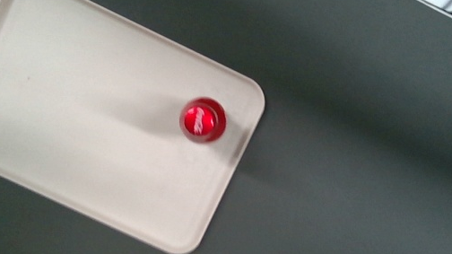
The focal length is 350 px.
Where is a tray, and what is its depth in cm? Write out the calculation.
Location: (73, 96)
Edges: (62, 203), (143, 28)
Span in the image = √((143 − 62)² + (203 − 28)²) = 193 px
True span ≈ 27.0 cm
Distance = focal length × true span / span in the image = 350 × 27.0 / 193 = 49.0 cm
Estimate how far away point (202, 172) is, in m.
0.489
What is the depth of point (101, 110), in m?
0.478
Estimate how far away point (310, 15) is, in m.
0.477
